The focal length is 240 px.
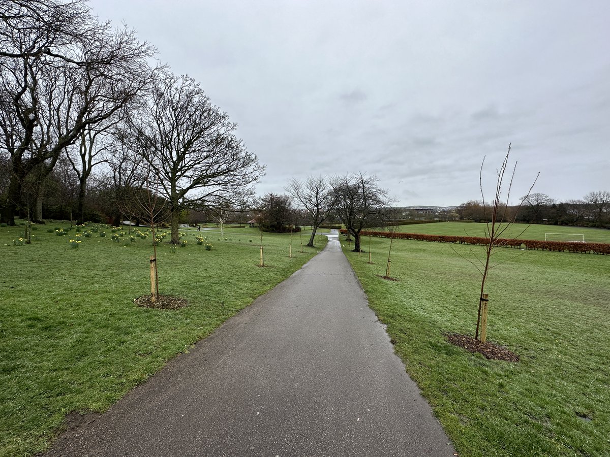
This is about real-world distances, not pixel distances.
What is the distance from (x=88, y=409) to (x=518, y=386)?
5425 mm

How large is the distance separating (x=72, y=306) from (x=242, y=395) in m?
4.49

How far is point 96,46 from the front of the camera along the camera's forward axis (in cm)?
704

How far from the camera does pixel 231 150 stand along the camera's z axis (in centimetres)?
1698

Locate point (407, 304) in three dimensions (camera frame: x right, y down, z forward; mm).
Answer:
(3229, 2384, 7379)

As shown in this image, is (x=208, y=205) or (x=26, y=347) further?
(x=208, y=205)

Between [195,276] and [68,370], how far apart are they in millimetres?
5355

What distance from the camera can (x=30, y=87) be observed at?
1248cm

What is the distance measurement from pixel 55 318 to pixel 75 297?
1.24 m

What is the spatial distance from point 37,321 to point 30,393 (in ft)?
7.45

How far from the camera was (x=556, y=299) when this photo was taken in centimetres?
955

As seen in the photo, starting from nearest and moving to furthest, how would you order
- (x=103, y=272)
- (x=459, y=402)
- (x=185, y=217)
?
(x=459, y=402) < (x=103, y=272) < (x=185, y=217)

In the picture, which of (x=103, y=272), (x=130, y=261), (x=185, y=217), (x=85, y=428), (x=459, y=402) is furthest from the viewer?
(x=185, y=217)

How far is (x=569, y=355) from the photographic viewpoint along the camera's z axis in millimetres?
4699

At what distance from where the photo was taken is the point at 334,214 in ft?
97.6

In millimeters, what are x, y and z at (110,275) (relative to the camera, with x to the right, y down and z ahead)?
(-6100, 1471, 7359)

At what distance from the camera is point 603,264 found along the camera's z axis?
19.0 m

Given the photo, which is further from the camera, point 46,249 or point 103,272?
point 46,249

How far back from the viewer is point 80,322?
4281 millimetres

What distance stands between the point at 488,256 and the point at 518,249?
31.7 meters

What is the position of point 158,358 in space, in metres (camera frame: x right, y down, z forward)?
(-2.21, 1.96, 3.55)

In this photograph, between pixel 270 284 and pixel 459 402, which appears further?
pixel 270 284

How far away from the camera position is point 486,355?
432cm
